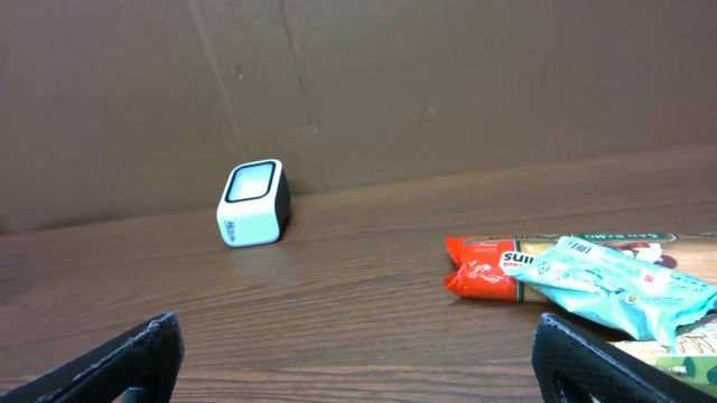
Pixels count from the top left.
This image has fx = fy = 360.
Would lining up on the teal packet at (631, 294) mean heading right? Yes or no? Yes.
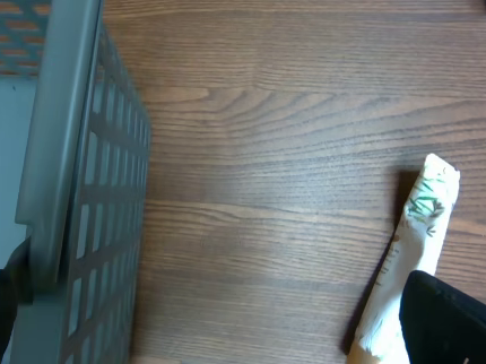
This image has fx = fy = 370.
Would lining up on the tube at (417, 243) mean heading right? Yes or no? Yes.
